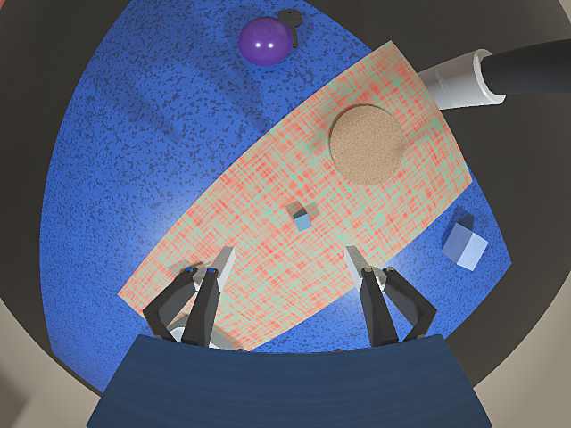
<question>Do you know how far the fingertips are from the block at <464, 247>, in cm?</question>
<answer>Measured from the fingertips, the block at <464, 247> is 27.0 cm away.</answer>
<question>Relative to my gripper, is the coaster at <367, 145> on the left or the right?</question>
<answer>From the hand's current position, the coaster at <367, 145> is to the right.</answer>
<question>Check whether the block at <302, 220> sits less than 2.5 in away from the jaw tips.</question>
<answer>No</answer>
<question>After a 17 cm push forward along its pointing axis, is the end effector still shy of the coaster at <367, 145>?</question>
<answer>No</answer>
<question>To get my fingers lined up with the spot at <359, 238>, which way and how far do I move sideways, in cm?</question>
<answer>The side-to-side move that centers the gripper on the spot at <359, 238> is 9.2 cm to the right.</answer>
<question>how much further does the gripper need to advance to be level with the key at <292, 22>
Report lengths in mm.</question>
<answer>In the gripper's forward direction, the gap from the tips to the key at <292, 22> measures 114 mm.</answer>
